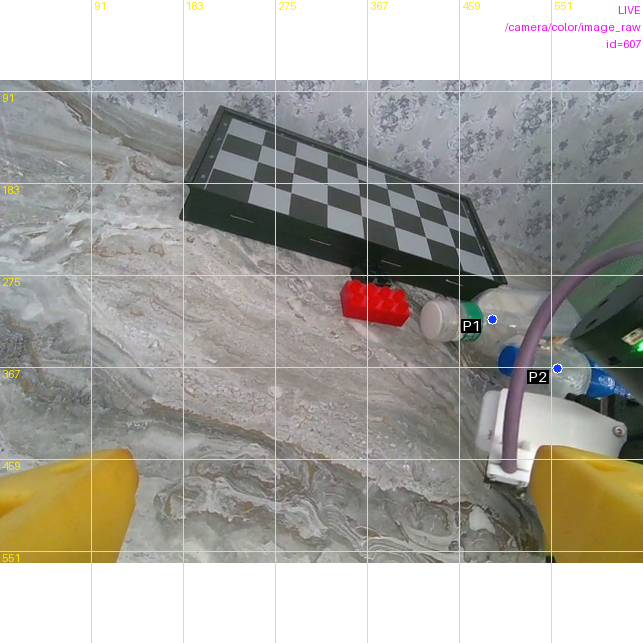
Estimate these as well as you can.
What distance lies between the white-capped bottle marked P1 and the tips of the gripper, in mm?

335 millimetres.

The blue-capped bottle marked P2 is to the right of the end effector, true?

Yep.

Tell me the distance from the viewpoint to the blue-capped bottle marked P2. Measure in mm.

375 millimetres.

